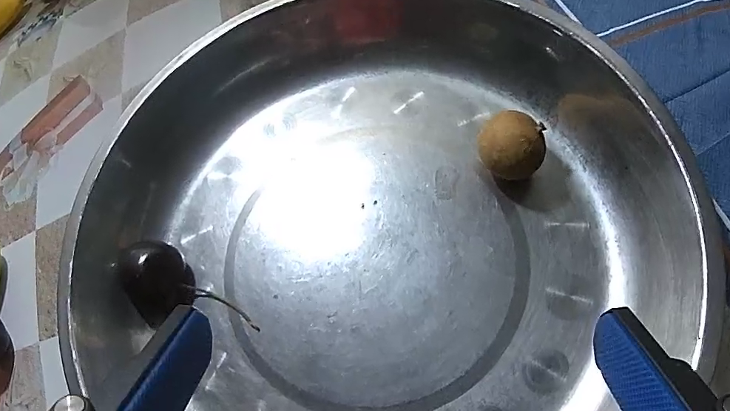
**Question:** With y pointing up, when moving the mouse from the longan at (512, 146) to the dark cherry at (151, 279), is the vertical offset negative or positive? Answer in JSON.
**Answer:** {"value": "negative"}

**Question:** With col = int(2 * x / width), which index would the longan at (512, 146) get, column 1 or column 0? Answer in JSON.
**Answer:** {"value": "column 1"}

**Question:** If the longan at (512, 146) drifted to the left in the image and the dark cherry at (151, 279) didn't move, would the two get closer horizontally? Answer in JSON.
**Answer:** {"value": "yes"}

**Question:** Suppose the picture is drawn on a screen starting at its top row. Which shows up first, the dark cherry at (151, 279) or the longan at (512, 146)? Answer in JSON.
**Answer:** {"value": "the longan"}

